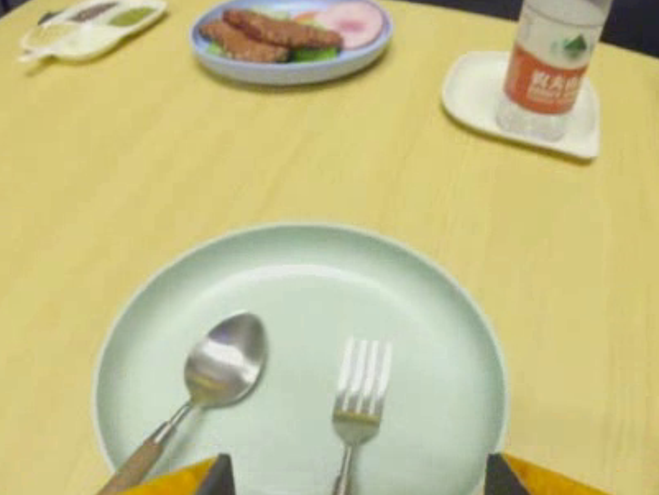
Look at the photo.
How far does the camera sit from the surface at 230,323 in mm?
~275mm

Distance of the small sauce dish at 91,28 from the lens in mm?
~525mm

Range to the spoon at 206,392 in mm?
~250mm

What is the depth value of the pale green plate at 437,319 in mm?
~276mm

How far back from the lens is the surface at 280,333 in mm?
~283mm

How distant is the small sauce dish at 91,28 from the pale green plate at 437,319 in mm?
~538mm

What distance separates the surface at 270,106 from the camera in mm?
~437mm

